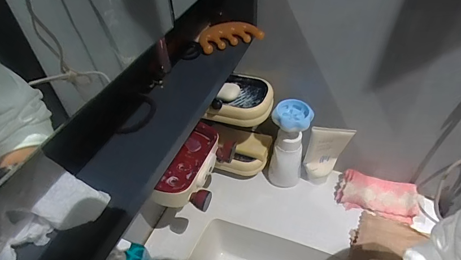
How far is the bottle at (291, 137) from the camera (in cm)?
62.1
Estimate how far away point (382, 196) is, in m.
0.61
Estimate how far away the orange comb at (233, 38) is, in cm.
47.9
